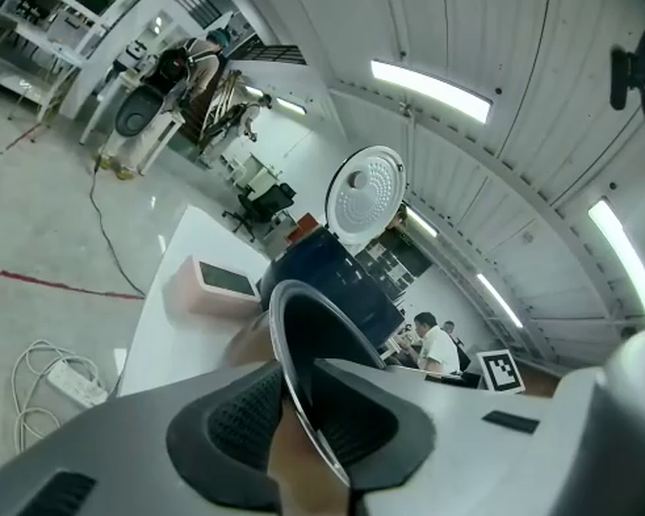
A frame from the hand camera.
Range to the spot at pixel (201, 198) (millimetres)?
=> 2464 millimetres
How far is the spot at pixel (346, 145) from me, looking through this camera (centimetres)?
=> 381.9 centimetres
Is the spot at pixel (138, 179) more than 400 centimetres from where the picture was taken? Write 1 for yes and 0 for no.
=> 0
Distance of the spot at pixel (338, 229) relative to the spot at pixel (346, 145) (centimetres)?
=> 403.6 centimetres
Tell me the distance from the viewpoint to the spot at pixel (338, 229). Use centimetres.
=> 50.9 centimetres
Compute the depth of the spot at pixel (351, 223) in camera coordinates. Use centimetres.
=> 54.1 centimetres
